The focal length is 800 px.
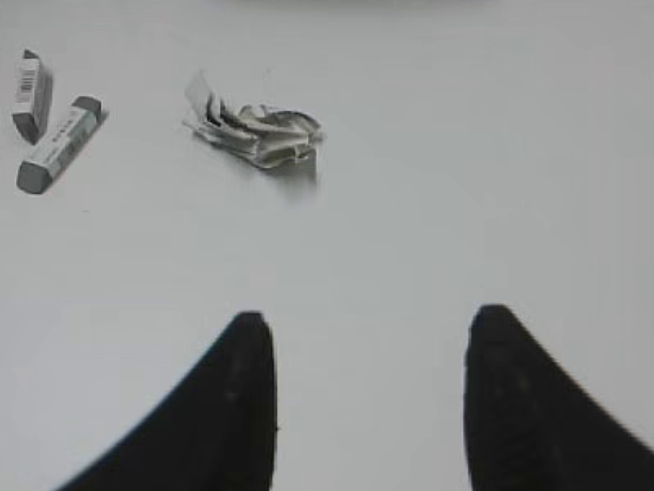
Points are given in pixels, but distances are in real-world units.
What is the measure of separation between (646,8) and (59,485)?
0.421 metres

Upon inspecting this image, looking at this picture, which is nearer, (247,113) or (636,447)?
(636,447)

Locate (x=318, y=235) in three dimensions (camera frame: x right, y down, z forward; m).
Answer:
(-0.004, -0.005, 0.402)

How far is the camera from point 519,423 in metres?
0.089

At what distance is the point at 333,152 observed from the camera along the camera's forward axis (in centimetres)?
43.3

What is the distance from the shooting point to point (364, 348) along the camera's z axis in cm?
36.6

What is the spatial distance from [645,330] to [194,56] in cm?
29.5

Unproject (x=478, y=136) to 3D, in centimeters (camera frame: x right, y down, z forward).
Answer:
(8.4, -6.0, 43.5)

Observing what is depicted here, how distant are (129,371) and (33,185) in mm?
121

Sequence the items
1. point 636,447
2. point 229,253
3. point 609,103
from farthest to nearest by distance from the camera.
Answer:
point 609,103 > point 229,253 > point 636,447

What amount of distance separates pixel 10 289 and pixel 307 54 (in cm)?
21.0

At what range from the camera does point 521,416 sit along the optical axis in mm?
89

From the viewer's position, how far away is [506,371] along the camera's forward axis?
0.097 m

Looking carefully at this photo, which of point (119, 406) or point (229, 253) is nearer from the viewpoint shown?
point (119, 406)

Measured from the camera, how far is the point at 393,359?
362 mm

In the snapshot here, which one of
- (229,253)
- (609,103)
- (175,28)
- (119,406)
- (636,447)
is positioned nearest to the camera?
(636,447)

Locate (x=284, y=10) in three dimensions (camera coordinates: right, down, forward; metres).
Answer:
(-0.027, -0.148, 0.501)

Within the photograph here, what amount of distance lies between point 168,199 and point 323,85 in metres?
0.114

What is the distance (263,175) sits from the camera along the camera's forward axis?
1.395 ft

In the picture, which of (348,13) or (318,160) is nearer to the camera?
(318,160)

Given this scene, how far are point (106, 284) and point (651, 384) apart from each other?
10.04 inches

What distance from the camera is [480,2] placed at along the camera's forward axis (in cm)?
49.8

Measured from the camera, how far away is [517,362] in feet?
0.324
